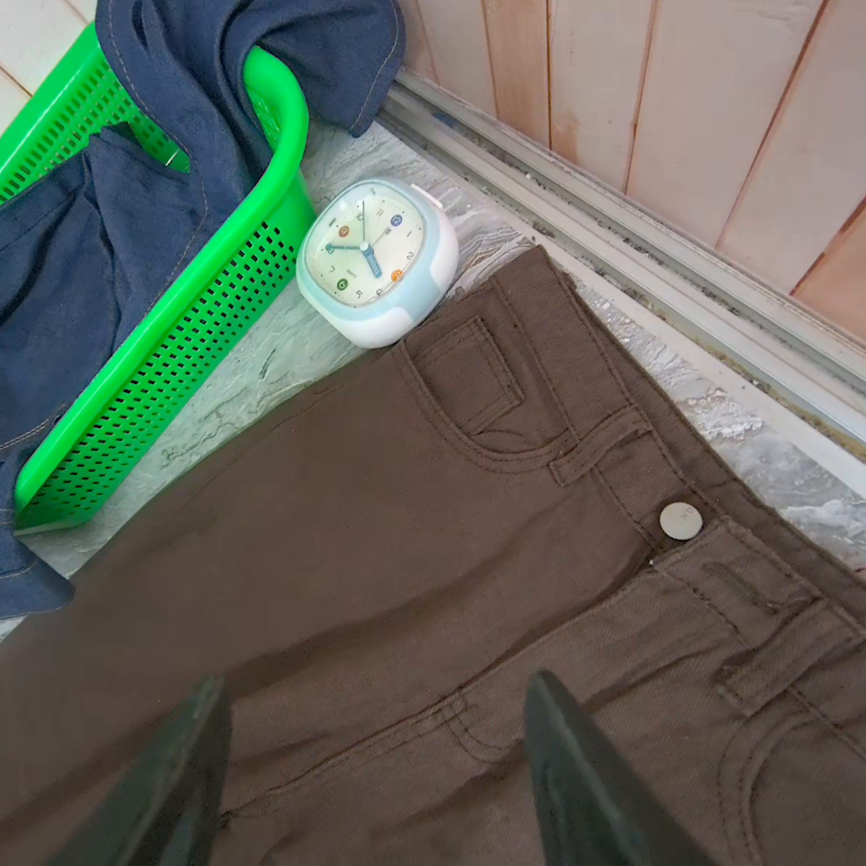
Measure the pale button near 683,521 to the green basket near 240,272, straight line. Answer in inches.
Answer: 10.9 inches
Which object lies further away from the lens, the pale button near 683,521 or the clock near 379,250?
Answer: The clock
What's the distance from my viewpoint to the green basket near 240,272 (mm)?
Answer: 310 millimeters
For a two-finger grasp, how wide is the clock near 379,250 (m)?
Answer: 0.096 meters
